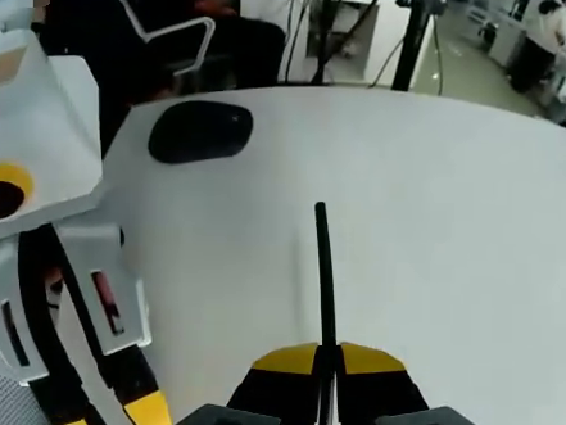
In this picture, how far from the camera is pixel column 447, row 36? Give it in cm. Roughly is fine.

It's about 255 cm away.

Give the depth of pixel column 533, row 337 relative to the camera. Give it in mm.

Depth: 125 mm.

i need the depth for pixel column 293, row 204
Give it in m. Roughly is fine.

Its depth is about 0.20 m.

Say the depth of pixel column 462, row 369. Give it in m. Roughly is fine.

That's 0.12 m.

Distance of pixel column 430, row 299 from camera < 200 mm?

Yes

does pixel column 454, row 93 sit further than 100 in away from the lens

No

